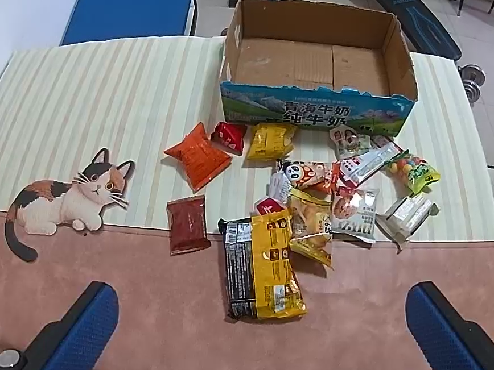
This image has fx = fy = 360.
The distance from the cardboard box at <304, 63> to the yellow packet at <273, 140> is 22.0 centimeters.
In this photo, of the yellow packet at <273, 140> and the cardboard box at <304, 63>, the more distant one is the cardboard box.
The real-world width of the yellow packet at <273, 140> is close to 7.1 centimeters.
